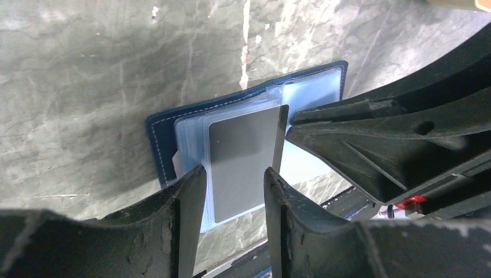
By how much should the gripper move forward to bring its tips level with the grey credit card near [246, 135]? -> 2.3 cm
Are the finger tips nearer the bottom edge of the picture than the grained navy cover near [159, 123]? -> yes
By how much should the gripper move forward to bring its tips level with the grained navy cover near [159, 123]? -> 0.9 cm
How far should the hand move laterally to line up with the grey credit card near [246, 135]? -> 0.7 cm right
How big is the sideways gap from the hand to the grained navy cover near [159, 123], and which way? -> 3.9 cm left
